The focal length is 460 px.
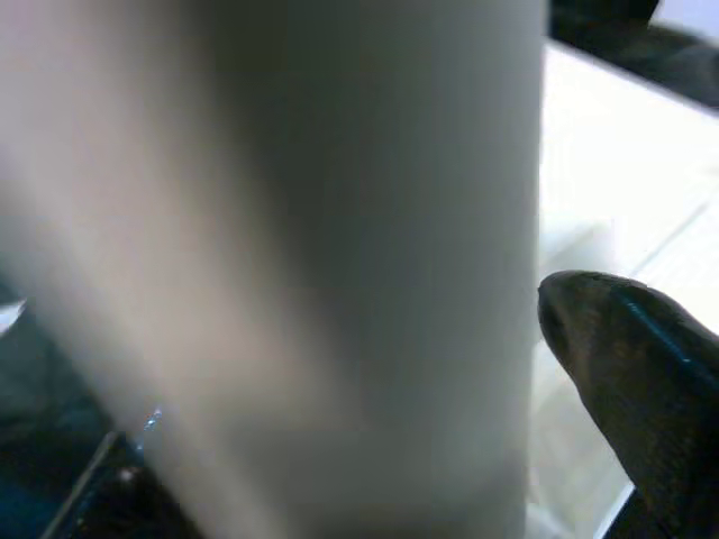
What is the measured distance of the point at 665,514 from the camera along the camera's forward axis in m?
0.063

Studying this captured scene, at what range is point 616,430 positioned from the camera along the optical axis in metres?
0.072

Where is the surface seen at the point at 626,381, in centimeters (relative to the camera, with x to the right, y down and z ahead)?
(4.1, 1.8, 7.1)

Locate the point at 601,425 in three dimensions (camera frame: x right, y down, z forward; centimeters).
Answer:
(4.0, 2.7, 7.5)

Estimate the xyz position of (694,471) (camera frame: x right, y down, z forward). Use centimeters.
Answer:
(4.3, 2.7, 5.9)

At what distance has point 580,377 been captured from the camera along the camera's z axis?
0.263ft

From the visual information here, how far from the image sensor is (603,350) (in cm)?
7.6

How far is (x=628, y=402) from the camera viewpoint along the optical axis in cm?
7.0

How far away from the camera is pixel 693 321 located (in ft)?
0.226

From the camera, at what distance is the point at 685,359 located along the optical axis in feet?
0.209

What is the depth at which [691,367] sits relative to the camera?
63 millimetres

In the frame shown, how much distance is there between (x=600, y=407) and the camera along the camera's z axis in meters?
0.075
